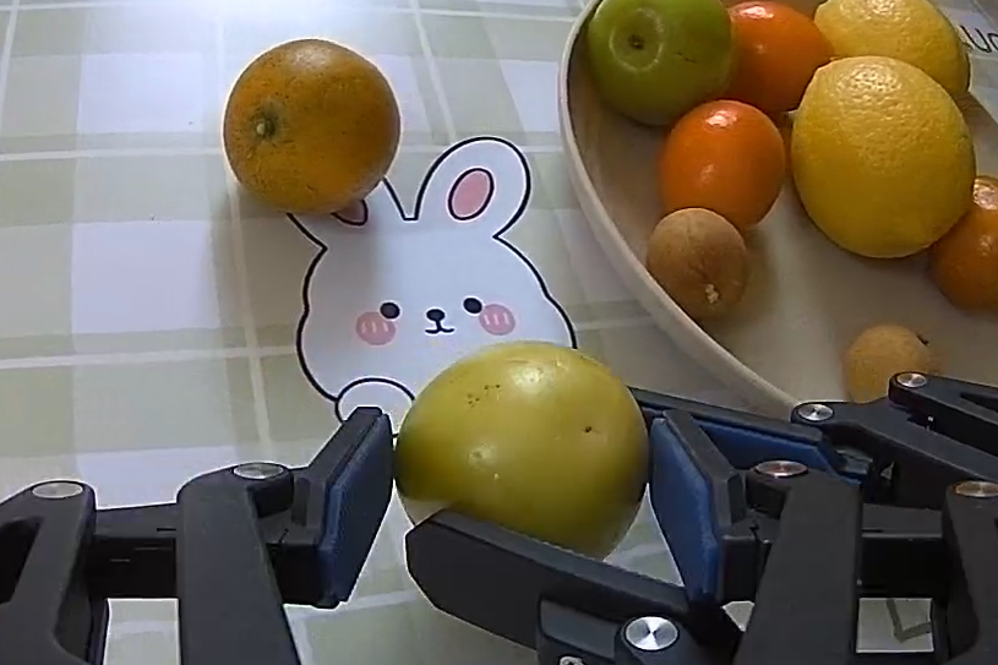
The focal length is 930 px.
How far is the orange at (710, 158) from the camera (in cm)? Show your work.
Actual span ≈ 3.3 cm
Opposite edges: (663, 146), (782, 177)
Span in the image = √((782 - 663)² + (177 - 146)²) = 123 px
Depth = focal length × actual span / span in the image = 930 × 3.3 / 123 = 25.0 cm
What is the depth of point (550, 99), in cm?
27.5
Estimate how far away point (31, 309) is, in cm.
17.9
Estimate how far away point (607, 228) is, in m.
0.212
